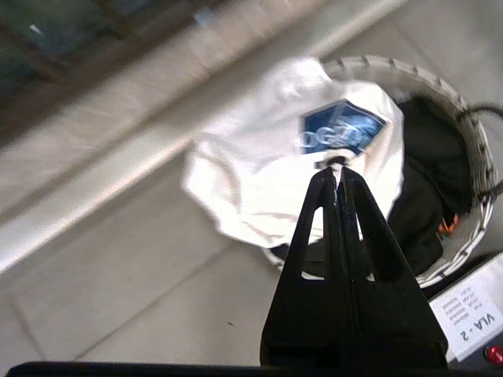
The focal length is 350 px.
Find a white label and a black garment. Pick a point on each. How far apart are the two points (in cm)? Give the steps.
White label: at (469, 317), depth ≈ 54.8 cm
Black garment: at (437, 190), depth ≈ 52.8 cm
Difference across the image ≈ 21.3 cm
Depth difference = 54.8 - 52.8 = 2.0 cm
Distance = sqrt(difference across the image^2 + depth difference^2) = sqrt(21.3^2 + 2.0^2) = 21.4 cm
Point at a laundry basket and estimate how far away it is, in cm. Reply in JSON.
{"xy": [406, 80], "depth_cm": 54.6}
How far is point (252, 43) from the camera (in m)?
0.642
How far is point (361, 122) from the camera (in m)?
0.391
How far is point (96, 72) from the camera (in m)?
0.579
